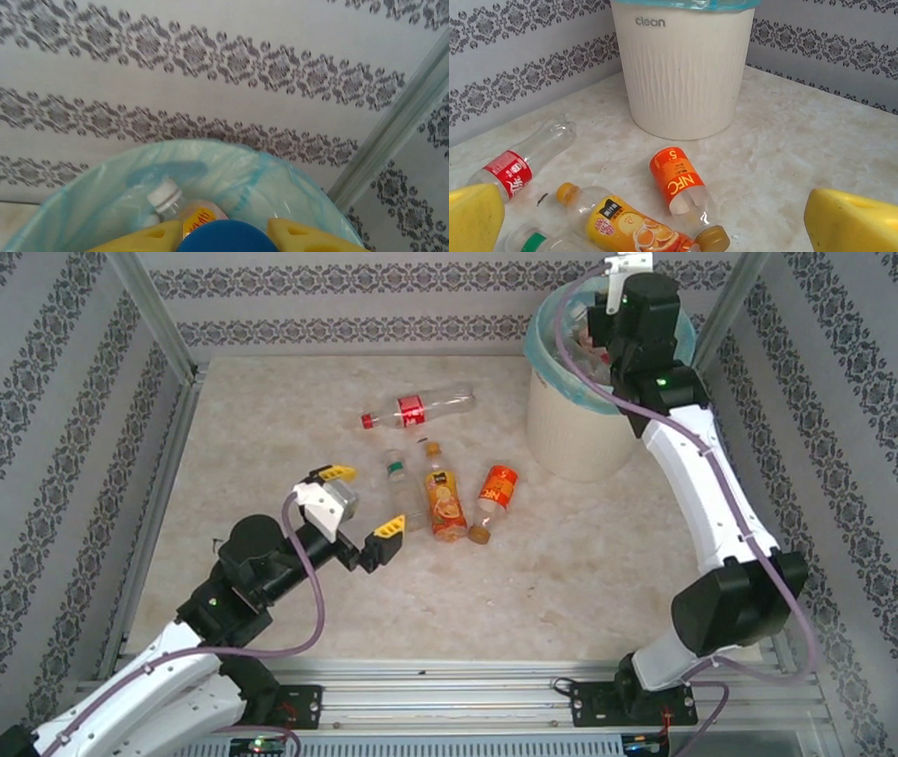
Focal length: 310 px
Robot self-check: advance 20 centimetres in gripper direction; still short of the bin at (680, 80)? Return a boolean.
True
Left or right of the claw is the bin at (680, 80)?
Right
